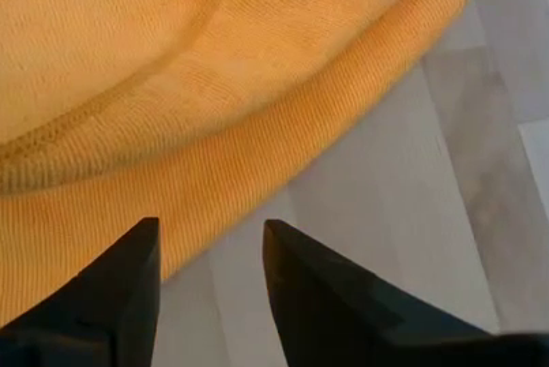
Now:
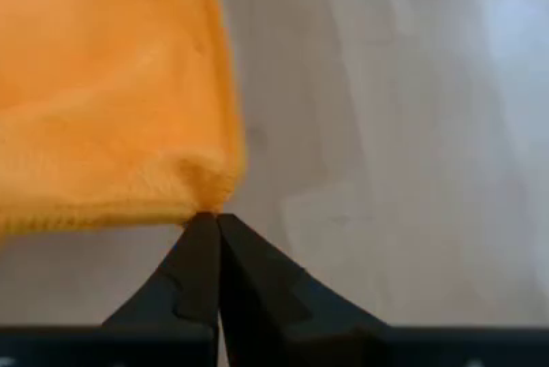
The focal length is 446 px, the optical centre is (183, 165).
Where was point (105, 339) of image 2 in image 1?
on the gripper
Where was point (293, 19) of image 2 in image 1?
[513, 5]
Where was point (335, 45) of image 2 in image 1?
[545, 22]
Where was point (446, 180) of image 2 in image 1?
out of view
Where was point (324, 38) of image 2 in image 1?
[537, 17]
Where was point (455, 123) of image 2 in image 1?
out of view
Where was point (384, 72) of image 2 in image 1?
out of view
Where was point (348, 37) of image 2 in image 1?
out of view
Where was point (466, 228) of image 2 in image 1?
out of view
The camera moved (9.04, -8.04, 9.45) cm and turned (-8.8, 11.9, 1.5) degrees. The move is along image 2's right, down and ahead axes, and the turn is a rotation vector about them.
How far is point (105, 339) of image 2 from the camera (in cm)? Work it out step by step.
Match in image 1: it moves with the camera, so can't triangulate
Estimated depth ≈ 3.6 cm
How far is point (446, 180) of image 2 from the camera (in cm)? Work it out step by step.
Match in image 1: out of view, so can't triangulate
Estimated depth ≈ 20.6 cm
